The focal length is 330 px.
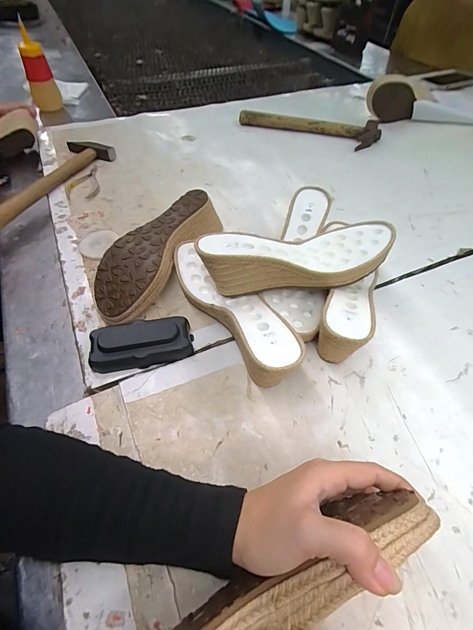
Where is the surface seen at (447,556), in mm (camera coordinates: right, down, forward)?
(167, 191, 257)

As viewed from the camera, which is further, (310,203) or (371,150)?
(371,150)

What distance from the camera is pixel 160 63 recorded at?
108.6cm

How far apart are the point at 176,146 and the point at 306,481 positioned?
660mm

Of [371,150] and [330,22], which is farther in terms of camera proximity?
[330,22]

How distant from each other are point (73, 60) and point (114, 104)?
0.916 feet

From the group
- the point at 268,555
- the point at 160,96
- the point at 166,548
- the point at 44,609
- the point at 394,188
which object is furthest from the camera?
the point at 160,96

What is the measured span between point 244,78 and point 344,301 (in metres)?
1.024

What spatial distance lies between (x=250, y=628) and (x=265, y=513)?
59mm

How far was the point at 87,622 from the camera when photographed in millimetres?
228

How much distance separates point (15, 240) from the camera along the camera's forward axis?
1.623 feet

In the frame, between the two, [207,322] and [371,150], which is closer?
[207,322]

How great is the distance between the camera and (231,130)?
0.721 meters

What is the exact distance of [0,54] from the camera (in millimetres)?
1060

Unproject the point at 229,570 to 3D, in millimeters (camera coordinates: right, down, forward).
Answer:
(-5, 179, 228)

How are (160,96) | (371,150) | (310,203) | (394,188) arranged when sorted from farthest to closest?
(160,96), (371,150), (394,188), (310,203)

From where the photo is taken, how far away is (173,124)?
727mm

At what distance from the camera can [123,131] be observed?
702mm

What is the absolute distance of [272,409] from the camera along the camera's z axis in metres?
0.328

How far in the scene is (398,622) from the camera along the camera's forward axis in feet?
0.764

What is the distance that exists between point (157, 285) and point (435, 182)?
550mm

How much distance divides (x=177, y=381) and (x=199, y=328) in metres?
0.072

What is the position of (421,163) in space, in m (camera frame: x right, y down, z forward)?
(0.364, -0.298, 0.638)
